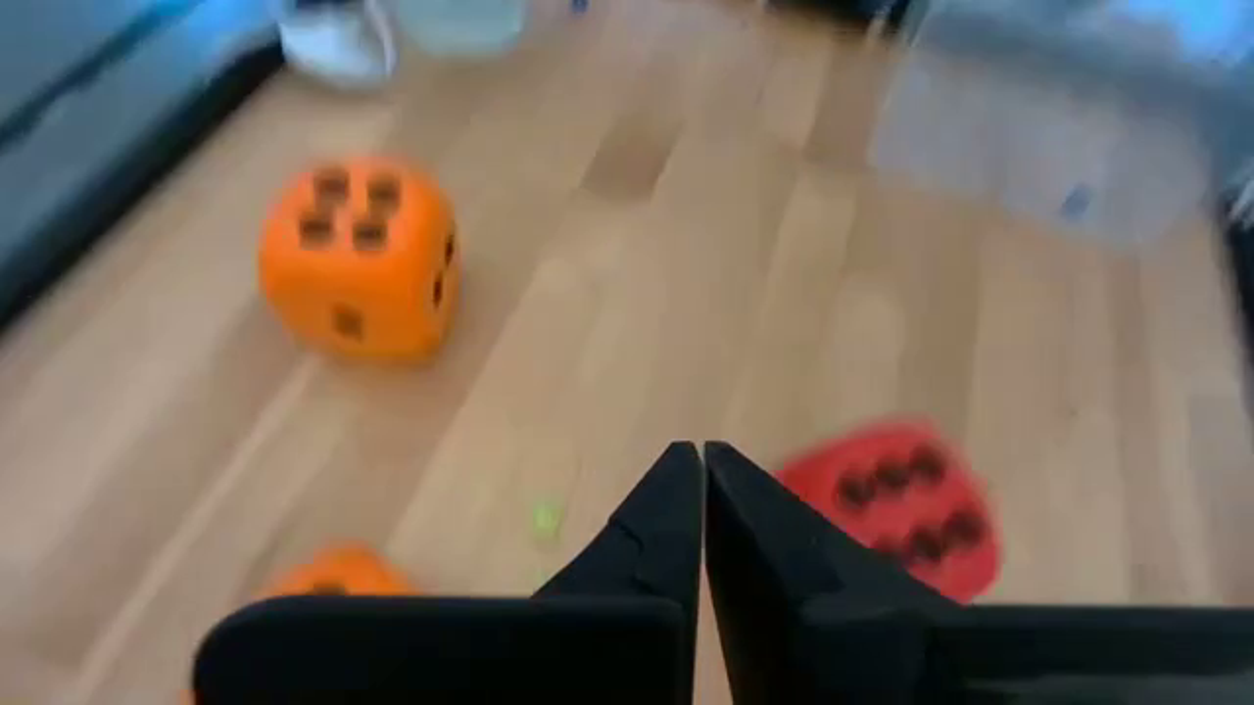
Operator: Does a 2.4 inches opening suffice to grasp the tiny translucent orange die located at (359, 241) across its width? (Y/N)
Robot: N
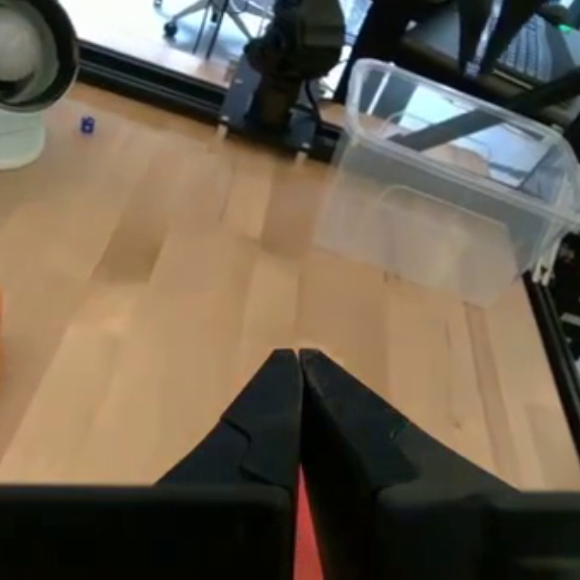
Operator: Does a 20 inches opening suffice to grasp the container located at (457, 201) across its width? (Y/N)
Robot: Y
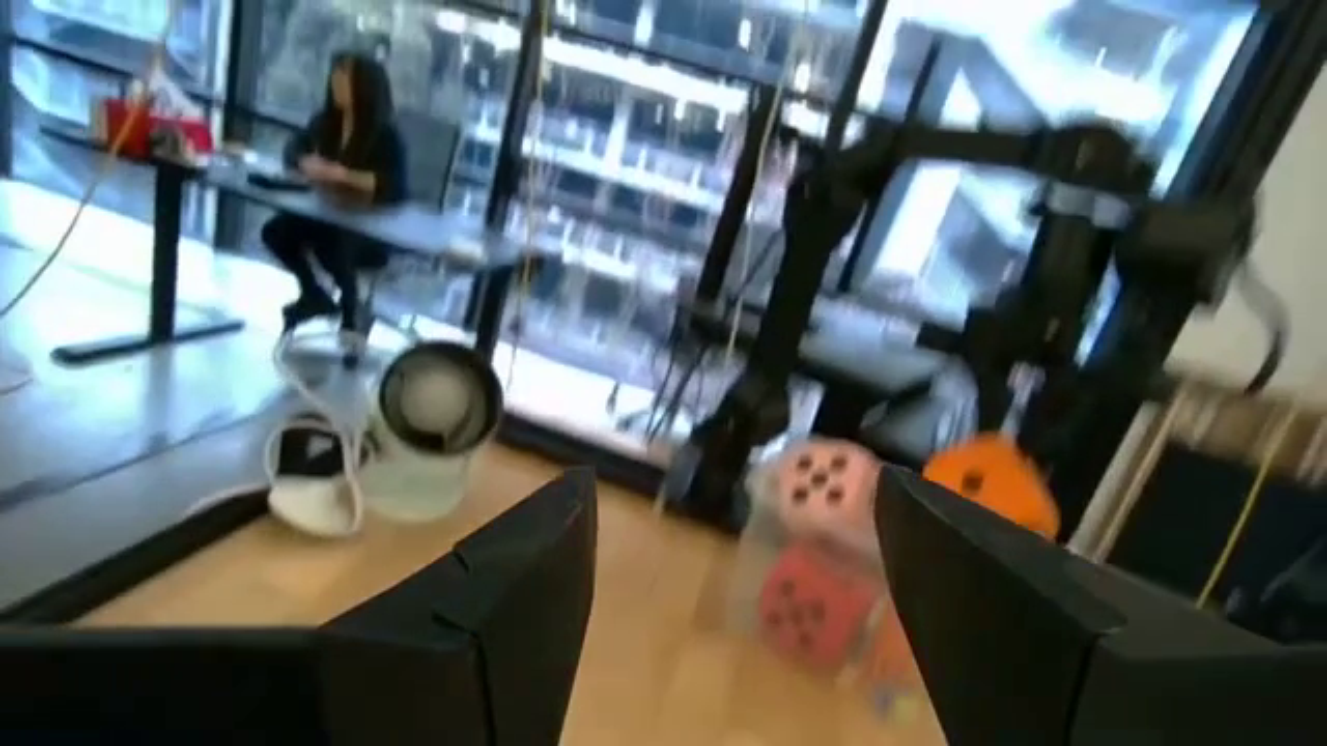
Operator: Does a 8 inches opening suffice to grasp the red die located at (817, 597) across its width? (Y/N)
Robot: Y
